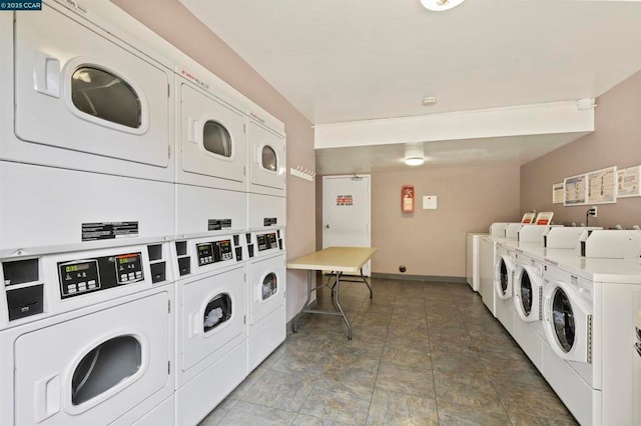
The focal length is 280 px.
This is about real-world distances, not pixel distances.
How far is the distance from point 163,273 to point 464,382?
7.45ft

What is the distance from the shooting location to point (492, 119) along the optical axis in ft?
10.4

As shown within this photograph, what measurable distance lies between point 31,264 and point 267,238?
158cm

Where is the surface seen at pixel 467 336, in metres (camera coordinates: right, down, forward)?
(1.56, 1.31, 2.92)

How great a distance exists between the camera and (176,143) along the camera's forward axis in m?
1.47

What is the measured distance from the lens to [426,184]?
17.5 feet

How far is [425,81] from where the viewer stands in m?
2.55

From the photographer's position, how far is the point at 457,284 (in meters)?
5.07

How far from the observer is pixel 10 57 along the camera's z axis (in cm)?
84

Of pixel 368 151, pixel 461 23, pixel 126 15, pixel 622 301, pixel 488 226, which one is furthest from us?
pixel 488 226

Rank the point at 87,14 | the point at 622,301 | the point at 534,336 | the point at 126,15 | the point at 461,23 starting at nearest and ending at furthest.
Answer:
1. the point at 87,14
2. the point at 126,15
3. the point at 622,301
4. the point at 461,23
5. the point at 534,336

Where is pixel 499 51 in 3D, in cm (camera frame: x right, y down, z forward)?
(135, -122, 208)

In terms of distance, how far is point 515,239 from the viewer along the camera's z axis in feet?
11.9

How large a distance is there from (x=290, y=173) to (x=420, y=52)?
1685 mm

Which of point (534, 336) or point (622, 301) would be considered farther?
point (534, 336)

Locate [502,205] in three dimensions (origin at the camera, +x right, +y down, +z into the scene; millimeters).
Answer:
(3321, -137, 5027)

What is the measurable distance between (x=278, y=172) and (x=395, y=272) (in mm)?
3817

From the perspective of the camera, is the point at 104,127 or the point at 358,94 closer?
the point at 104,127

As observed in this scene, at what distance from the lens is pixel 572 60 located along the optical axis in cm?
218

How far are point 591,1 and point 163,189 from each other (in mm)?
2593

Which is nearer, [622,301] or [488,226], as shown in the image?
[622,301]

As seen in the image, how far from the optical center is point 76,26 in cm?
102

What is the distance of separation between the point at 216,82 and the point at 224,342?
1.75 metres
